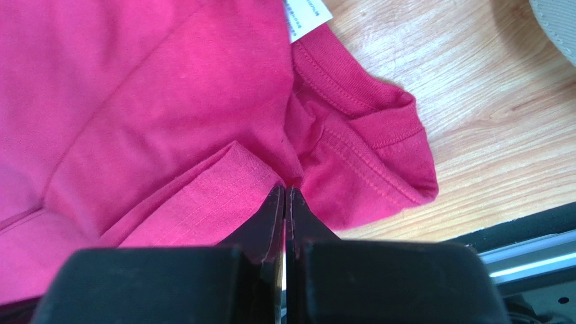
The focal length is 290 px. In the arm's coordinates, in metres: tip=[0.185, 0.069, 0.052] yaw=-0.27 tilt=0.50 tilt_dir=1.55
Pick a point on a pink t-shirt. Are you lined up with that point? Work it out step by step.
Pink t-shirt: pixel (171, 113)
Going straight down, the gripper lands at: (288, 175)
Error right in the picture ≈ -0.073 m
Error up in the picture ≈ 0.033 m
Picture right, in the arm's axes = (cos(yaw), sin(yaw)) = (cos(-0.27), sin(-0.27)) = (0.964, -0.267)
Picture up, in the arm's axes = (-sin(yaw), cos(yaw)) = (0.267, 0.964)
Move = error right × picture right + error up × picture up = -0.073 × (0.964, -0.267) + 0.033 × (0.267, 0.964) = (-0.062, 0.051) m
Goal = tip + move = (0.185, 0.069) + (-0.062, 0.051) = (0.123, 0.120) m
Length of the move = √((-0.062)² + 0.051²) = 0.080 m
Lined up (within 0.02 m)? 0.080 ≥ 0.02, so no
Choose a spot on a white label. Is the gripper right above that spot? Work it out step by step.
White label: pixel (308, 14)
Going straight down, the gripper lands at: (288, 175)
Error right in the picture ≈ 0.010 m
Error up in the picture ≈ 0.085 m
Picture right, in the arm's axes = (cos(yaw), sin(yaw)) = (cos(-0.27), sin(-0.27)) = (0.964, -0.267)
Picture up, in the arm's axes = (-sin(yaw), cos(yaw)) = (0.267, 0.964)
Move = error right × picture right + error up × picture up = 0.010 × (0.964, -0.267) + 0.085 × (0.267, 0.964) = (0.032, 0.079) m
Goal = tip + move = (0.185, 0.069) + (0.032, 0.079) = (0.217, 0.148) m
Length of the move = √(0.032² + 0.079²) = 0.085 m
Lined up (within 0.02 m)? 0.085 ≥ 0.02, so no
